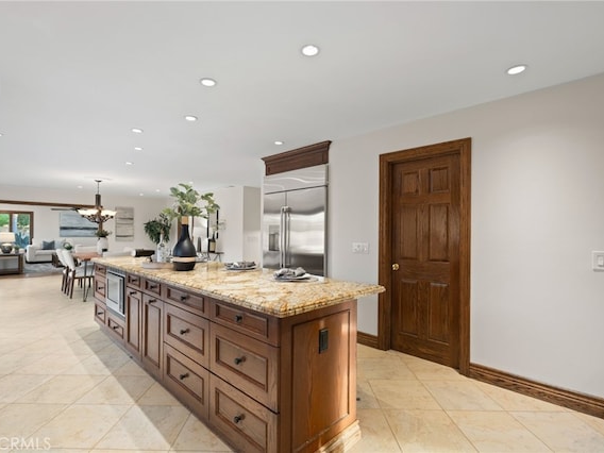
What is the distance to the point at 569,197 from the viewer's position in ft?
7.80

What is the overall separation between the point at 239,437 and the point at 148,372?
4.71ft

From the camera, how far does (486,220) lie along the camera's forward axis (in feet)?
9.09

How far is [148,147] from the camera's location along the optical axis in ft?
14.1

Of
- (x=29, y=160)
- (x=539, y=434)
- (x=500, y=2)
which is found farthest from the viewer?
(x=29, y=160)

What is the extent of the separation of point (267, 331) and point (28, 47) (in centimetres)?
220

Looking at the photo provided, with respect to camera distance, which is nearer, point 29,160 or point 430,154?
point 430,154

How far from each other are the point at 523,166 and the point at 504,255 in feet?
2.39

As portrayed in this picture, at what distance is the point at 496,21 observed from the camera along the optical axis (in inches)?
67.6

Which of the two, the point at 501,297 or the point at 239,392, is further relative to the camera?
the point at 501,297

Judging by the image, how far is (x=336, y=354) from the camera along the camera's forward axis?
1853 mm

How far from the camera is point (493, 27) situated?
1.76 m

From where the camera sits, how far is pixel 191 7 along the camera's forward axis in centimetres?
159

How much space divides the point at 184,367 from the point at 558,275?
2.79m

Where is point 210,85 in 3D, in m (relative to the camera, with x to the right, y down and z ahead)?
(-0.71, -1.09, 2.47)

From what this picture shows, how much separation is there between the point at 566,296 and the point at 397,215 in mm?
1529

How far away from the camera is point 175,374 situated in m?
2.32

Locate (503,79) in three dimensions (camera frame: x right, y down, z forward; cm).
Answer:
(146, -107, 236)

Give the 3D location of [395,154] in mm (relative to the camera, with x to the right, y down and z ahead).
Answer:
(963, -746, 3363)

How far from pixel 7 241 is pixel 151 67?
37.6 ft

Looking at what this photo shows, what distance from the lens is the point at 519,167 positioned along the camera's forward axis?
103 inches

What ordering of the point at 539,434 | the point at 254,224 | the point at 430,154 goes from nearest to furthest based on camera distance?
the point at 539,434 → the point at 430,154 → the point at 254,224
